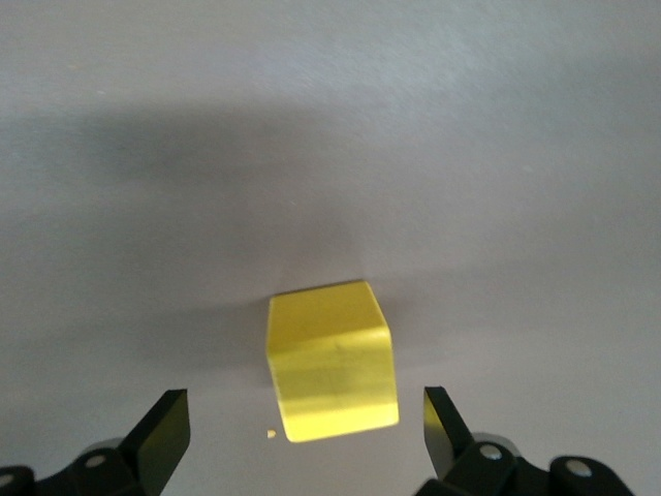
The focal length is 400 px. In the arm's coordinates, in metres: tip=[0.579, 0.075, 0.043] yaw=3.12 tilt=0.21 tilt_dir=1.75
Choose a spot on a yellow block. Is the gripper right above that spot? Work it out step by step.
Yellow block: pixel (328, 345)
Spot straight below the gripper: (306, 395)
Gap right in the picture ≈ 0.009 m
Gap up in the picture ≈ 0.024 m
Picture right, in the arm's axes = (cos(yaw), sin(yaw)) = (cos(3.12), sin(3.12)) = (-1.000, 0.022)
Picture up, in the arm's axes = (-sin(yaw), cos(yaw)) = (-0.022, -1.000)
Move = gap right * picture right + gap up * picture up = 0.009 * (-1.000, 0.022) + 0.024 * (-0.022, -1.000) = (-0.010, -0.024) m
Target = tip + move = (0.579, 0.075) + (-0.010, -0.024) = (0.569, 0.051) m
Distance to move = sqrt((-0.010)^2 + (-0.024)^2) = 0.026 m
Lined up (within 0.02 m)? 0.026 >= 0.02, so no
